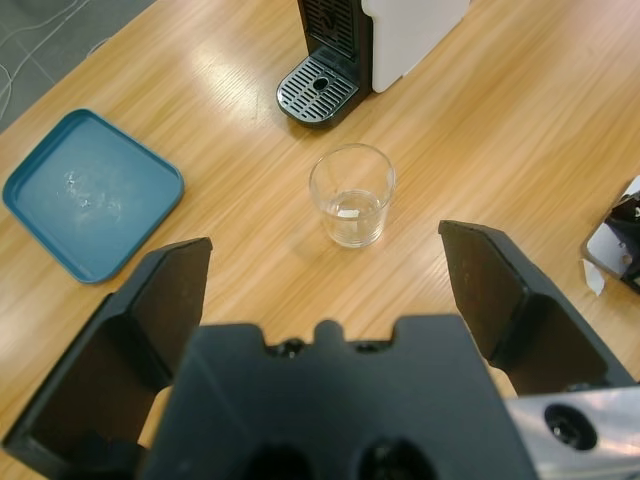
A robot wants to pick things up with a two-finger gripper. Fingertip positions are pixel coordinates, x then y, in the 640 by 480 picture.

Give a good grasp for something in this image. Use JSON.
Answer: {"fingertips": [[305, 196], [401, 186]]}

